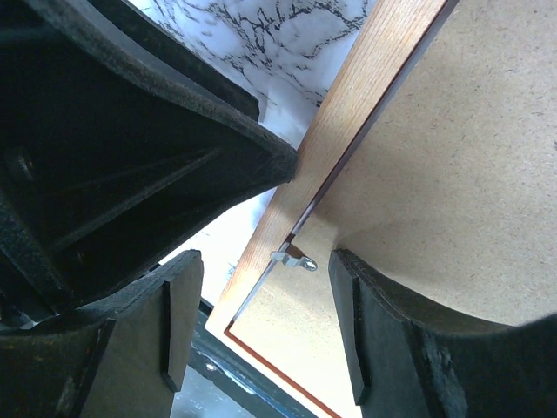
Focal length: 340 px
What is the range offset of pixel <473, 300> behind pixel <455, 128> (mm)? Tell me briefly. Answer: Behind pixel <455, 128>, at a greater camera distance, sits pixel <473, 300>, by 31 millimetres.
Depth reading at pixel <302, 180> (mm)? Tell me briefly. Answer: The distance from the camera to pixel <302, 180> is 129 millimetres.
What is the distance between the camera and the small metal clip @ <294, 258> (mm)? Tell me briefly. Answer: The z-distance from the camera to the small metal clip @ <294, 258> is 161 millimetres.
